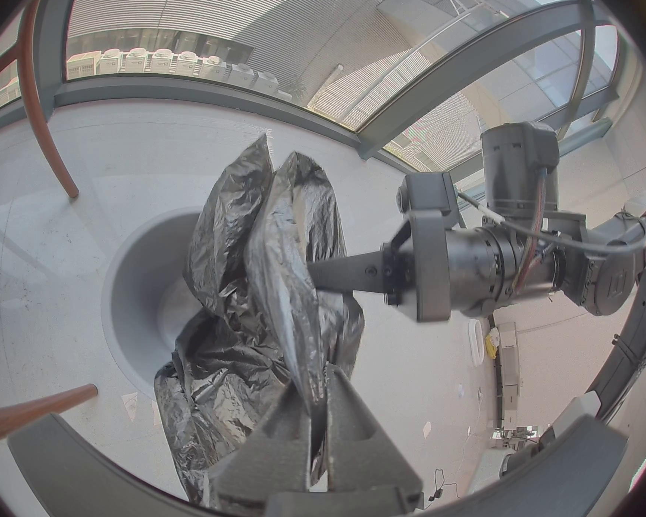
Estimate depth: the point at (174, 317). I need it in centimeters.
Roughly 30.3 centimeters.

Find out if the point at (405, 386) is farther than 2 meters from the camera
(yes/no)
No

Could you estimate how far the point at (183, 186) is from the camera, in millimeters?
Depth: 397 millimeters.

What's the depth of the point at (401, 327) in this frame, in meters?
I'd say 0.775 meters.

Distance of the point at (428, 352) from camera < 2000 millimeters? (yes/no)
Yes

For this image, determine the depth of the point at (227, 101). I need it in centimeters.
Depth: 52.6 centimeters.

